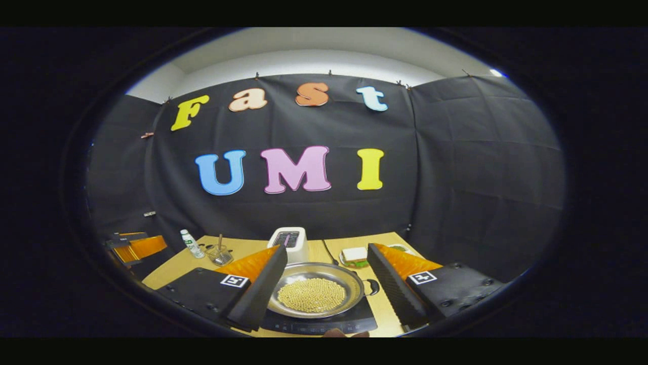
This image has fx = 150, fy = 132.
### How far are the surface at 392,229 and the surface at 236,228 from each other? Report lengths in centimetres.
96cm.

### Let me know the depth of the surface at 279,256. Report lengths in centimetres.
12cm.

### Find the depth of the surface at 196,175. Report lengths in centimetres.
65cm.

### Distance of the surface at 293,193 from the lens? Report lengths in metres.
0.75m.

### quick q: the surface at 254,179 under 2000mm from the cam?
Yes.

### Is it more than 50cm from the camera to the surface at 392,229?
Yes.

